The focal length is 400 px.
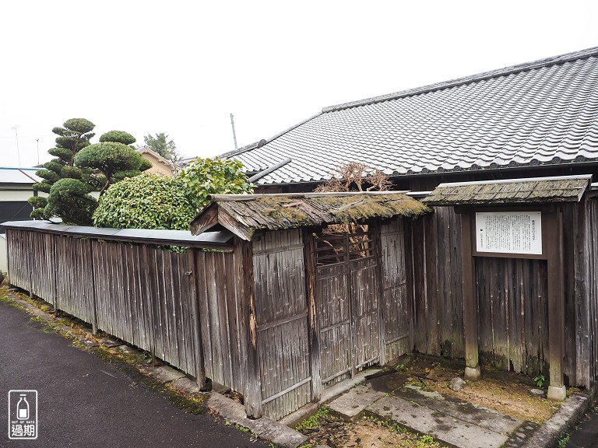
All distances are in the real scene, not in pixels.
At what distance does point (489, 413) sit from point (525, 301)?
79.6 inches

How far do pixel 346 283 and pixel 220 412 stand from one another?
2802 mm

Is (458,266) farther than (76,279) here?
No

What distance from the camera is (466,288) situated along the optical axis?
6.98 metres

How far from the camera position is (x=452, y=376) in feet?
23.5

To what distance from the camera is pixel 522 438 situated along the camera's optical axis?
16.8ft

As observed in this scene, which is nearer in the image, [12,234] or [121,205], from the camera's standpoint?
[121,205]

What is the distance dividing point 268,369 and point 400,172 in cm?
481

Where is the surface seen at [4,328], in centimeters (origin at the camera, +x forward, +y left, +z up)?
(977, 725, -258)

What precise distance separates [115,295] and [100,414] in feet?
9.63

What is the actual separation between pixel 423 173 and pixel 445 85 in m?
8.41

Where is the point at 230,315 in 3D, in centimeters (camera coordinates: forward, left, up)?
(553, 96, -127)

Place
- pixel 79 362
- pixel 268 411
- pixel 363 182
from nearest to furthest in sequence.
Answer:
pixel 268 411 → pixel 79 362 → pixel 363 182

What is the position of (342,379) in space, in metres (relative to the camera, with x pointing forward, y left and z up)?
(6.71, -0.74, -2.62)

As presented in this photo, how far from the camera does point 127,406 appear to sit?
6004mm

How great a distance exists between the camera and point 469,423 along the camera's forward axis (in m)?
5.50

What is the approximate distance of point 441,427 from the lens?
542 cm

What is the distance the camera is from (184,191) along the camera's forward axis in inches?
350

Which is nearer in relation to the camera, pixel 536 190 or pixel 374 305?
pixel 536 190

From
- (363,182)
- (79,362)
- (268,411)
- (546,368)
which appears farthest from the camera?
(363,182)

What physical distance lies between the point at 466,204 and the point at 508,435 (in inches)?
131

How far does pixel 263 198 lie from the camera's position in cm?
537

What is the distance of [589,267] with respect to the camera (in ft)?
20.6
